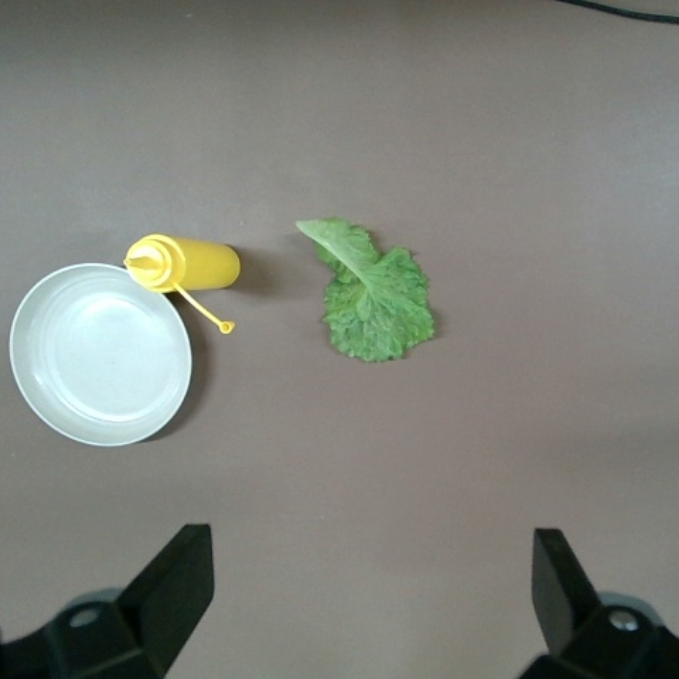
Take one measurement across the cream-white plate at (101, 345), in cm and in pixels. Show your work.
Real size ~ 19.9 cm
Edges: (20, 304), (178, 407)
Size in pixels = sqrt((178 - 20)**2 + (407 - 304)**2) = 189 px
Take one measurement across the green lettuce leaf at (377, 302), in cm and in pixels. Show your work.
Real size ~ 14.4 cm
Edges: (355, 225), (393, 358)
Size in pixels = sqrt((393 - 355)**2 + (358 - 225)**2) = 138 px
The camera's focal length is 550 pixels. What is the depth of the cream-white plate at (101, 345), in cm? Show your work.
Depth = focal length * real size / size in pixels = 550 * 19.9 / 189 = 57.9 cm
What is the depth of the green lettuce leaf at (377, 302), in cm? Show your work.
Depth = focal length * real size / size in pixels = 550 * 14.4 / 138 = 57.4 cm
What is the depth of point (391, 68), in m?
0.551
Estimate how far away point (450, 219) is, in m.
0.570
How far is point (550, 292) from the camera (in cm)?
57.6
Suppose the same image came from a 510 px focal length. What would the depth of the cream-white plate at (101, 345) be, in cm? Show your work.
Depth = focal length * real size / size in pixels = 510 * 19.9 / 189 = 53.7 cm
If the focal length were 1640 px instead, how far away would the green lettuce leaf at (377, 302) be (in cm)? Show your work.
Depth = focal length * real size / size in pixels = 1640 * 14.4 / 138 = 171.1 cm
